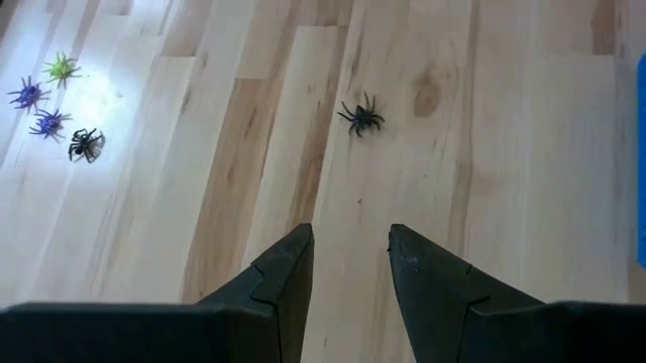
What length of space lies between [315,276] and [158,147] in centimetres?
16.9

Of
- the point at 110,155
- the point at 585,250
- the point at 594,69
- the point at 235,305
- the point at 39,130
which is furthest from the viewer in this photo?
the point at 39,130

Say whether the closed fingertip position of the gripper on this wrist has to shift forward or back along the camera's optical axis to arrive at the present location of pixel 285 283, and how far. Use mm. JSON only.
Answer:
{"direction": "back", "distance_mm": 44}

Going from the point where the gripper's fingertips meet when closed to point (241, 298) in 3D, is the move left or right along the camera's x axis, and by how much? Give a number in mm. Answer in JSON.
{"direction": "left", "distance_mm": 25}

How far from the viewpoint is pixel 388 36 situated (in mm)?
245

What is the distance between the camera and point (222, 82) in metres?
0.27

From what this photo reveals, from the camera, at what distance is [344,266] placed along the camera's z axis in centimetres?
21.2

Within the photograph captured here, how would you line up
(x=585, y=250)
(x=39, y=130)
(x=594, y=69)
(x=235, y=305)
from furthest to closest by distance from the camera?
(x=39, y=130)
(x=594, y=69)
(x=585, y=250)
(x=235, y=305)

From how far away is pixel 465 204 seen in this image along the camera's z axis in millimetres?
204

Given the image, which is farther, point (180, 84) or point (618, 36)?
point (180, 84)

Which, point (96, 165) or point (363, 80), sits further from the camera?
point (96, 165)

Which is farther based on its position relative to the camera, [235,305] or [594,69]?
[594,69]

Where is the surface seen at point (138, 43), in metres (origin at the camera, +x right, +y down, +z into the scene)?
(-0.175, -0.132, 0.304)

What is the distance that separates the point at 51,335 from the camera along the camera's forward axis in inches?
1.35

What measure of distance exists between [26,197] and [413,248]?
355 mm

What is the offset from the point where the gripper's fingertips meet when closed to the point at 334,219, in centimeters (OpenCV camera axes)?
(-0.4, 0.5, 11.2)

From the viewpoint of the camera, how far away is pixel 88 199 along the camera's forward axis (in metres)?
0.27

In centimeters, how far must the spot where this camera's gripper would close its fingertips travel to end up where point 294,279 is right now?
4.3

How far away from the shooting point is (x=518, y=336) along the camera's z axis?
46mm

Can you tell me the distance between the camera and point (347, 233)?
21.7 cm

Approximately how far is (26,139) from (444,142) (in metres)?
0.37

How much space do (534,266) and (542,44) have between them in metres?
0.15

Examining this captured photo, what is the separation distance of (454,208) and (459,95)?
78 millimetres

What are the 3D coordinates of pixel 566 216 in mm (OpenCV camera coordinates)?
(142, 19, 190)

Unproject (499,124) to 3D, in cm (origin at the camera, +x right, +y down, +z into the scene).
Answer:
(11.3, -3.9, 21.1)

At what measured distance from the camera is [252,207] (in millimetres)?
237

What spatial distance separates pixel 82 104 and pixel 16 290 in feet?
0.55
